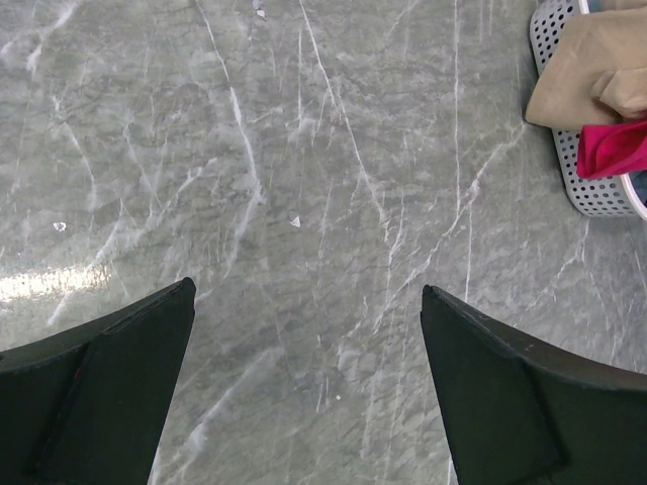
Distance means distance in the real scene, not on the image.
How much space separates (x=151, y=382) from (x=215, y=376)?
0.669 ft

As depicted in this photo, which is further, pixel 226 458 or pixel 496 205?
pixel 496 205

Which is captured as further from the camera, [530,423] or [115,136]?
[115,136]

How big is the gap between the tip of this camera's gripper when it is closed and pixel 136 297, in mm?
189

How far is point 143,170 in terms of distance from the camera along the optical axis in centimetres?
29.8

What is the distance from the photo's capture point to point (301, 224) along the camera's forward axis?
0.353 meters

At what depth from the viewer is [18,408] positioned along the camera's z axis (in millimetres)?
64

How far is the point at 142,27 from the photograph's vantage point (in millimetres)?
310

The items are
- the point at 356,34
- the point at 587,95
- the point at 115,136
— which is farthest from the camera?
the point at 587,95

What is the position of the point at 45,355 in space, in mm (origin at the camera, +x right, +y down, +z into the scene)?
(-56, 22, 79)

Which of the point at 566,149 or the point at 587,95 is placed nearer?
the point at 587,95

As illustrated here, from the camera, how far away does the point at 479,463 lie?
9.3 cm

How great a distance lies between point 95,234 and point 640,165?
530 mm

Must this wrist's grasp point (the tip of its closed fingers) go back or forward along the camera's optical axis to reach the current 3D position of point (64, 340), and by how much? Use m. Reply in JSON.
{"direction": "back", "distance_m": 0.059}

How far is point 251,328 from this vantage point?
1.054ft

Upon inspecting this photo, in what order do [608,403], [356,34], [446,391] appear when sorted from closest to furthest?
[608,403], [446,391], [356,34]

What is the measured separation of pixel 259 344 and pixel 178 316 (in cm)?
19.7

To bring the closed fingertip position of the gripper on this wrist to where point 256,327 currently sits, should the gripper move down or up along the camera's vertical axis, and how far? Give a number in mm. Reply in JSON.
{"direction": "down", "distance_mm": 50}

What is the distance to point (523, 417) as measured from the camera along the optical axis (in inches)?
2.89

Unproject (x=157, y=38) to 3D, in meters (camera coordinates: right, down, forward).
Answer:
(-0.132, -0.165, 0.314)

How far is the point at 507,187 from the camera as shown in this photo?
487 millimetres

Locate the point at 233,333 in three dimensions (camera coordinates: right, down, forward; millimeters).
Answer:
(-71, 71, 315)

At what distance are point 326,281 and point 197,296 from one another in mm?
113

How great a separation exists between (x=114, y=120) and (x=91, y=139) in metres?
0.022

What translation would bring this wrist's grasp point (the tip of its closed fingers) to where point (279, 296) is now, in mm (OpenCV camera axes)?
(-30, 26, 186)

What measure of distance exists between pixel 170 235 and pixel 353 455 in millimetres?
246

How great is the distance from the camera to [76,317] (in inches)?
10.53
